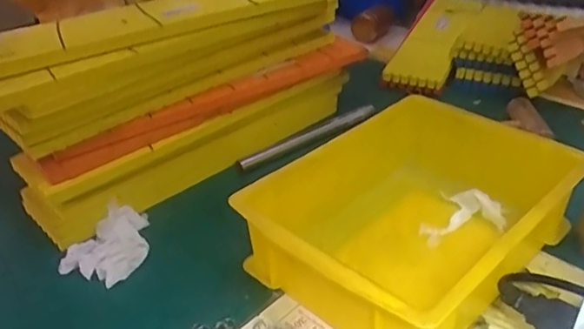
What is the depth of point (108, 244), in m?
0.457
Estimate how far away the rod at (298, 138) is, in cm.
61.0
